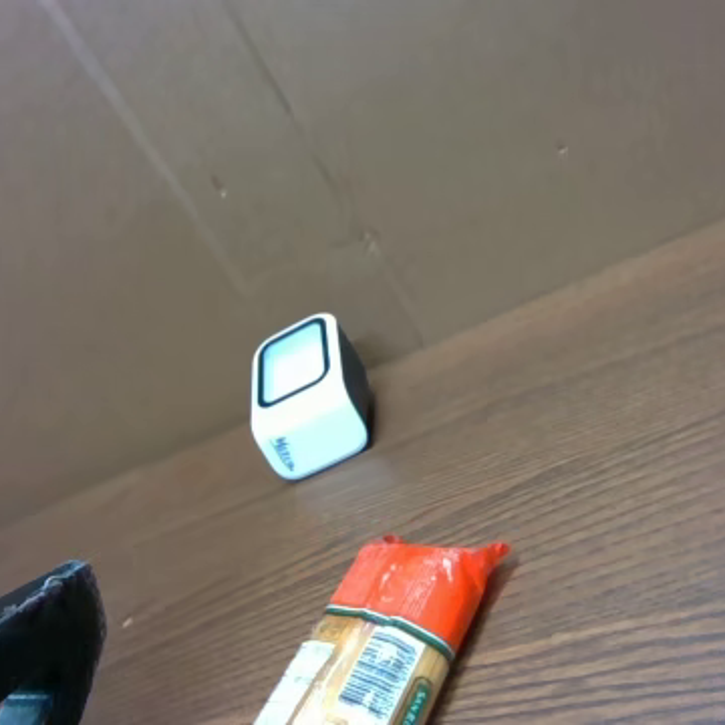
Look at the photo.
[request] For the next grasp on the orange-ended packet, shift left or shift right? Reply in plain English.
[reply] Hmm, left.
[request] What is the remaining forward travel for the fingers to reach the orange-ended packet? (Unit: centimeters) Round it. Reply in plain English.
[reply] Something like 14 cm.
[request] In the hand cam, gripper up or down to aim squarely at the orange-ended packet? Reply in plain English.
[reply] Down, in its own frame.
